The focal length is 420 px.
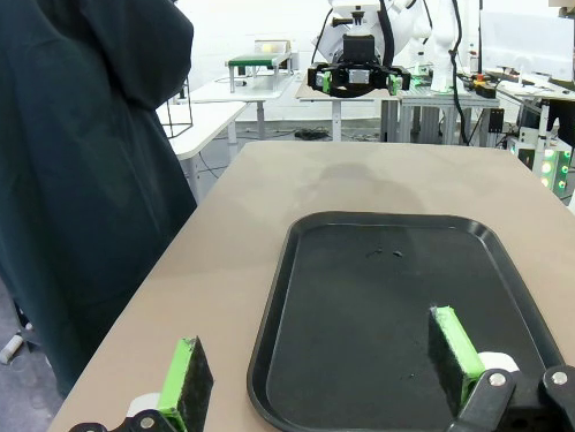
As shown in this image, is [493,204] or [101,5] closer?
[101,5]

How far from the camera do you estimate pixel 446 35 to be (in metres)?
2.13

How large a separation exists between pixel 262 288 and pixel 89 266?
22.2 centimetres

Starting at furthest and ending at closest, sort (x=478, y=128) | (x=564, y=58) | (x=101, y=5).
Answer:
(x=478, y=128) > (x=564, y=58) > (x=101, y=5)

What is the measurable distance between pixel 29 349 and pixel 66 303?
128.1 centimetres

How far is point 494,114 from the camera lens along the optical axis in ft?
7.38

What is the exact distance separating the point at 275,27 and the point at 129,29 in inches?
126.64

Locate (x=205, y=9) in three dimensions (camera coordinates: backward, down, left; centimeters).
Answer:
(-330.5, -179.6, 72.9)

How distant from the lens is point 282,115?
4167 mm

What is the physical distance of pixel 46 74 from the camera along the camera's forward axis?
367 mm

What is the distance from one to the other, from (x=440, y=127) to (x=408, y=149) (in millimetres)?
2128

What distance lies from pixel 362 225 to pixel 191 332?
0.898 feet

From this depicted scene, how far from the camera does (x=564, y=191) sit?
8.089ft

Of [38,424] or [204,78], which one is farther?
[204,78]

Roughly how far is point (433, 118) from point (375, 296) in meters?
2.63

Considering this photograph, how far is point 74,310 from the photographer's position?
1.591ft

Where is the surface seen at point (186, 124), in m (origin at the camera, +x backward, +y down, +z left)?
(-1.088, -0.244, 0.275)

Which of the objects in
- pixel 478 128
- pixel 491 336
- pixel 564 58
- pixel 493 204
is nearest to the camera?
pixel 491 336

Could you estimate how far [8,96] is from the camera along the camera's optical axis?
35.8cm

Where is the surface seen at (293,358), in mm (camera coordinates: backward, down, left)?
(-344, 122, -4)

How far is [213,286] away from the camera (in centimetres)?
44.4

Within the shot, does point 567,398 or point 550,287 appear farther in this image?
point 550,287

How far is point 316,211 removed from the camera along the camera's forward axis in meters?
0.59
